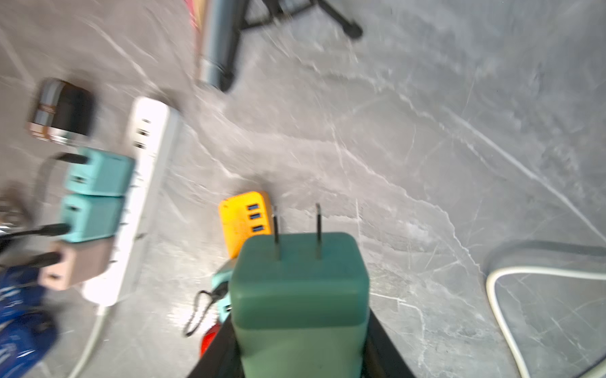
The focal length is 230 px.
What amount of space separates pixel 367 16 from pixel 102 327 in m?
0.481

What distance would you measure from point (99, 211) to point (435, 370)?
0.388m

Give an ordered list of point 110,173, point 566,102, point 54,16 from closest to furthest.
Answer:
point 110,173 < point 566,102 < point 54,16

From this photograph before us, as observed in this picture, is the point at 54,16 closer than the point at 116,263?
No

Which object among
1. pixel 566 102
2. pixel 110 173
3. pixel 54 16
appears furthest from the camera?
pixel 54 16

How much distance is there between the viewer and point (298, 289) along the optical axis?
0.066 metres

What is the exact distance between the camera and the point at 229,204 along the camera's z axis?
0.804 feet

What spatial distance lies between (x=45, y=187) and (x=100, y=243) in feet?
0.480

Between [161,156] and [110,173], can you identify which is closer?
[110,173]

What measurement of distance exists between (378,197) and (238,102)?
20.0 cm

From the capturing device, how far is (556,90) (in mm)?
253

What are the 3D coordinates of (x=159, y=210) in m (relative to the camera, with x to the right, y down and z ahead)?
(-0.178, 0.024, 0.282)

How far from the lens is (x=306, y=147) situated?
271 millimetres

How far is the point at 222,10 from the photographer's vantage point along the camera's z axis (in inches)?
9.62

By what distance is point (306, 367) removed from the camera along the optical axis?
0.075 m

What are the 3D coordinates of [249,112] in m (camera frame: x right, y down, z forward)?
(-0.066, -0.088, 0.276)

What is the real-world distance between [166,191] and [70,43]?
0.231m

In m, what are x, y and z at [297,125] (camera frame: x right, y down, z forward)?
(-0.006, -0.073, 0.272)

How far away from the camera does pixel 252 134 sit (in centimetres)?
27.5

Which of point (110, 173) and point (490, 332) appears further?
point (490, 332)

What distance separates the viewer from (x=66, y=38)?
11.52 inches

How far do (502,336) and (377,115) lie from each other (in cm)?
26.5

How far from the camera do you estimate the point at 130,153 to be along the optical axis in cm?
25.7
